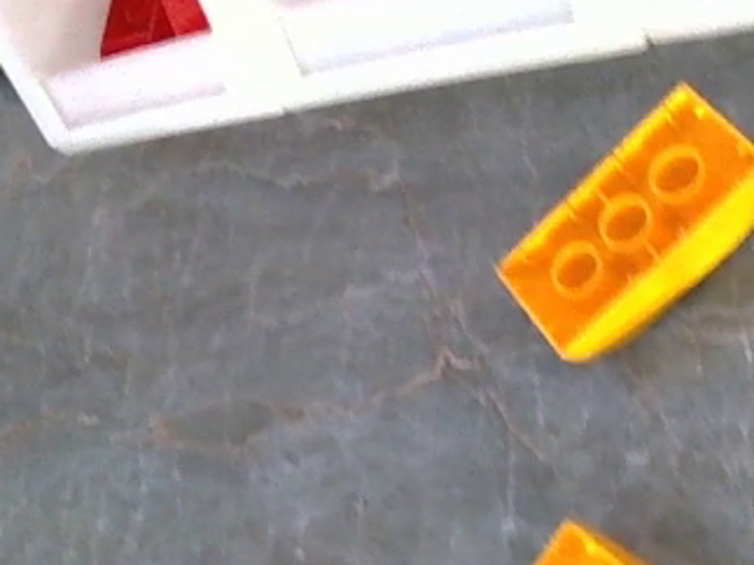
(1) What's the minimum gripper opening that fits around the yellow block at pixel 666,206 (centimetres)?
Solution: about 3.7 centimetres
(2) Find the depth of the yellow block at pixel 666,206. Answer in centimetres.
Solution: about 21.9 centimetres
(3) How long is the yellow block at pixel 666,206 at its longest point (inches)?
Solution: about 2.5 inches
